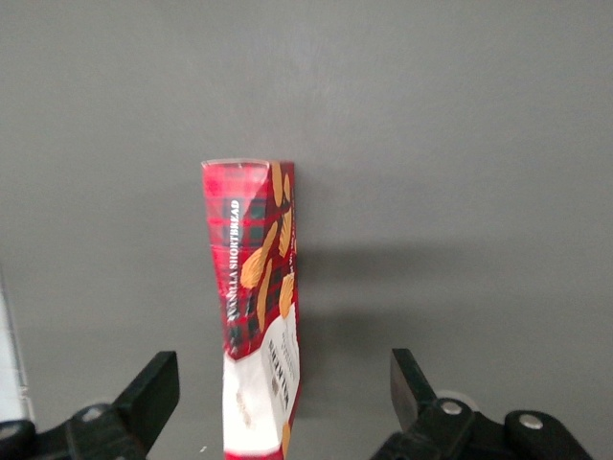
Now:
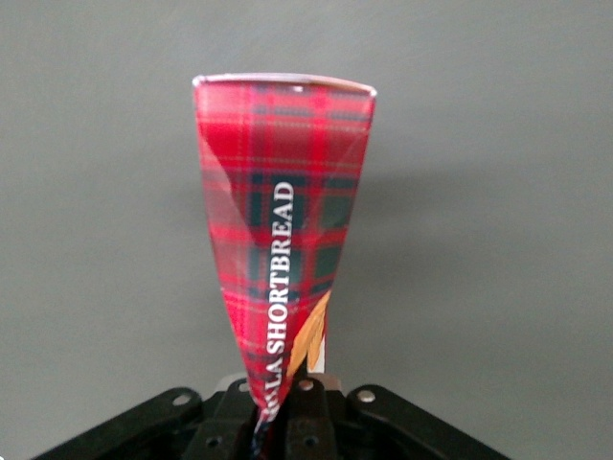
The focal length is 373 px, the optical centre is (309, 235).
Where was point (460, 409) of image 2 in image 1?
hidden
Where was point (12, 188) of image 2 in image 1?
[85, 202]
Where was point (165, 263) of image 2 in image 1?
[192, 268]
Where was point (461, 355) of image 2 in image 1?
[434, 367]
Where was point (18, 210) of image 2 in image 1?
[86, 219]
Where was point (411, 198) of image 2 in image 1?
[391, 228]
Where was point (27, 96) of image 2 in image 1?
[108, 136]
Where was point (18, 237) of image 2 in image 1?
[82, 240]
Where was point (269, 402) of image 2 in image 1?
moved
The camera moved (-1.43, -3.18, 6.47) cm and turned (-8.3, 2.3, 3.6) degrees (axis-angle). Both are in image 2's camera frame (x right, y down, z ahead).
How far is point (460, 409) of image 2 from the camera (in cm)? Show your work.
Match in image 1: hidden, so can't triangulate
Depth by eye ≈ 31.4 cm
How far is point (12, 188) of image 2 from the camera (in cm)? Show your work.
Match in image 1: (85, 202)
Lens distortion: small
Corrected for the turn = (85, 202) rotated by (8.3, -2.3, -3.6) degrees = (56, 160)
Disparity in x = 56 - 12 = 44 px
Pixels from centre = 56 - 309 = -253 px
Depth = (focal length · move right - pixels from centre · move ahead) / disparity = (373 · (-1.43) - (-253) · 6.47) / 44 = (-533.39 - (-1636.91)) / 44 = 1103.52 / 44 = 25.1 cm
